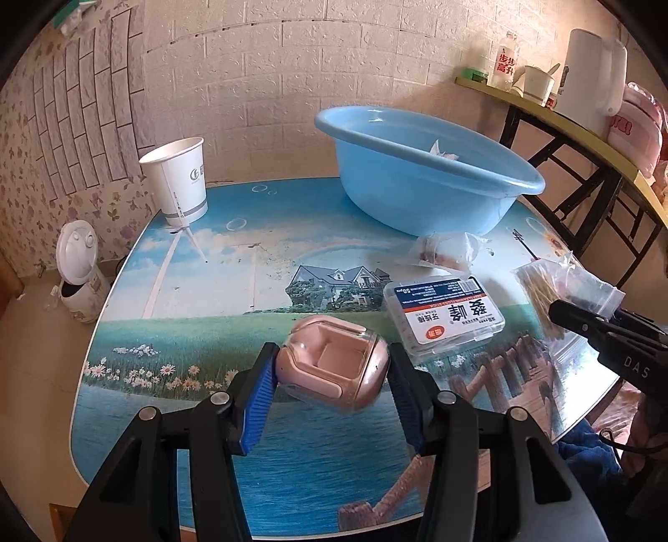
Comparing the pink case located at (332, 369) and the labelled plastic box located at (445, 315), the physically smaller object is the pink case.
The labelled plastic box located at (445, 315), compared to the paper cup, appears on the right side in the image.
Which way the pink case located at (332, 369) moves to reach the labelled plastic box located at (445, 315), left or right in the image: right.
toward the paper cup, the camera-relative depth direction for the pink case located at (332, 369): farther
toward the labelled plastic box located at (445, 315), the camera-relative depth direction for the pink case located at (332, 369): farther
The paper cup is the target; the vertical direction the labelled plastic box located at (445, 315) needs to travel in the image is up.
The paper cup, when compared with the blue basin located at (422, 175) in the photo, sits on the left.
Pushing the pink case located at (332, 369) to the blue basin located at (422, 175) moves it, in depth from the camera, farther
